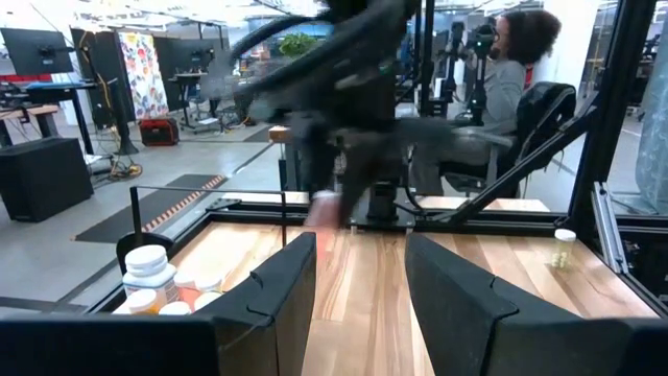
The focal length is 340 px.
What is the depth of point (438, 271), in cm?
7.8
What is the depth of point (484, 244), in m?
0.61
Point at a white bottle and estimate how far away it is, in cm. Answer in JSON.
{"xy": [151, 272], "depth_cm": 36.3}
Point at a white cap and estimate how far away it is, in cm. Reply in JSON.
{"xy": [142, 298], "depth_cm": 34.0}
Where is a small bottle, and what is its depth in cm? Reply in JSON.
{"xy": [184, 280], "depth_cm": 36.8}
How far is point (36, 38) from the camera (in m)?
3.31
